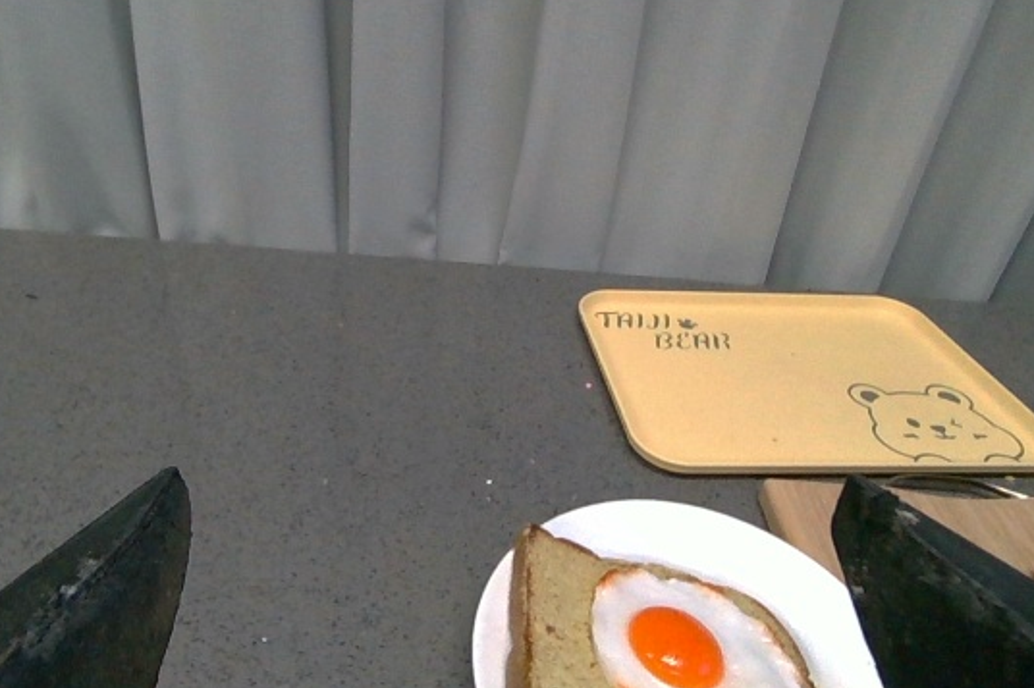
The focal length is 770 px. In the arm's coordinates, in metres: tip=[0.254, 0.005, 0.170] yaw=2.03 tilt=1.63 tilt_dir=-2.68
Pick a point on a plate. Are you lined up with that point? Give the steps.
Plate: pixel (695, 546)
Going straight down, the gripper lands: below the picture
Error right in the picture ≈ 0.138 m
Error up in the picture ≈ 0.243 m
Picture right, in the arm's axes = (cos(yaw), sin(yaw)) = (cos(2.03), sin(2.03)) = (-0.443, 0.896)
Picture up, in the arm's axes = (-sin(yaw), cos(yaw)) = (-0.896, -0.443)
Move = error right × picture right + error up × picture up = 0.138 × (-0.443, 0.896) + 0.243 × (-0.896, -0.443) = (-0.279, 0.016) m
Goal = tip + move = (0.254, 0.005) + (-0.279, 0.016) = (-0.025, 0.021) m
Length of the move = √((-0.279)² + 0.016²) = 0.279 m
Lined up (within 0.02 m)? 0.279 ≥ 0.02, so no
